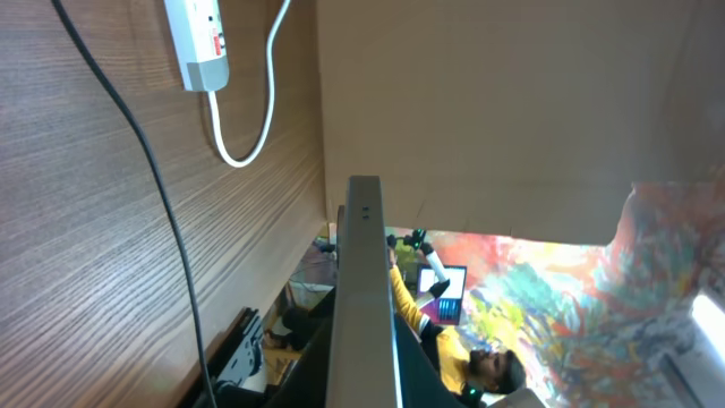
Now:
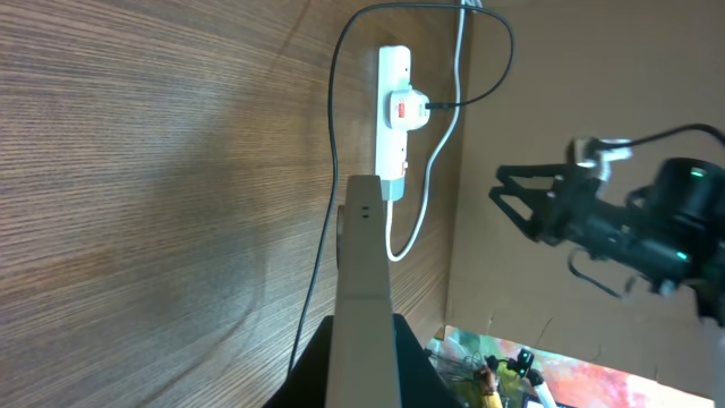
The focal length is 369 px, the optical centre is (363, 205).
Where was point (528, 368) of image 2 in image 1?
[421, 241]
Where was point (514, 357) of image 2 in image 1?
[410, 234]
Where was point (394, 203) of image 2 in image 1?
[218, 94]
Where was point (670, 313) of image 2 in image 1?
[522, 176]
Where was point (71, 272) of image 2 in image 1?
out of view
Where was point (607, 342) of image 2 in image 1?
[473, 212]
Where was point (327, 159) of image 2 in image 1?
[66, 33]
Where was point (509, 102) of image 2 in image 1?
out of view
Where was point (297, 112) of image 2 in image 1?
out of view
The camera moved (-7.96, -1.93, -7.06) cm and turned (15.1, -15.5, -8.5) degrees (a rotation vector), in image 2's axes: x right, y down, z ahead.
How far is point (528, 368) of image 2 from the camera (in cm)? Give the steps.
In image 1: (421, 241)
Lens distortion: small
With the camera's turn undone = (421, 241) rotated by (-15.1, 15.5, 8.5) degrees = (524, 370)
Parallax in x = 524 − 528 = -4 px, too small to triangulate
Depth ≈ 234.3 cm
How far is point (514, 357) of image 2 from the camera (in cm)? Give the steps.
In image 1: (410, 234)
Lens distortion: small
With the camera's turn undone = (410, 234) rotated by (-15.1, 15.5, 8.5) degrees = (511, 359)
Parallax in x = 511 − 514 = -3 px, too small to triangulate
Depth ≈ 237.2 cm
